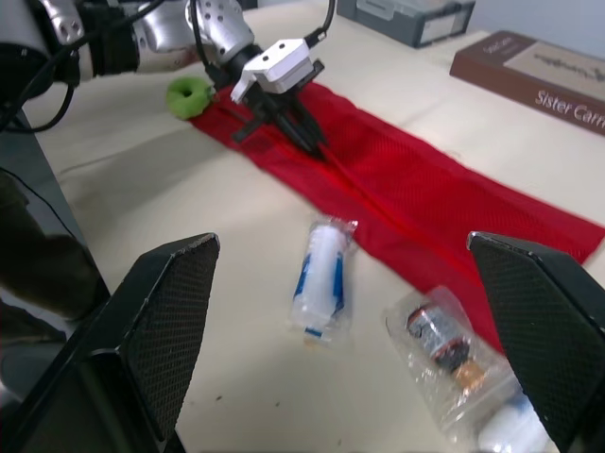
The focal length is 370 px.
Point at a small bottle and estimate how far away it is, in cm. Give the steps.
Position in the image: (436, 330)
Opposite edges: (433, 359), (463, 334)
Size in the image = √((463 − 433)² + (359 − 334)²) = 39 px
Actual size ≈ 2.9 cm
Distance = focal length × actual size ÷ size in the image = 370 × 2.9 ÷ 39 = 27.5 cm
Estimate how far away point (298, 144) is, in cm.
41.2
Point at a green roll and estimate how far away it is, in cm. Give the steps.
Position in the image: (187, 94)
Opposite edges: (166, 98), (211, 98)
Size in the image = 211 − 166 = 45 px
Actual size ≈ 5.4 cm
Distance = focal length × actual size ÷ size in the image = 370 × 5.4 ÷ 45 = 44.4 cm
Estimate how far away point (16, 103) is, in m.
0.29
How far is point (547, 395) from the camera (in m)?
0.07
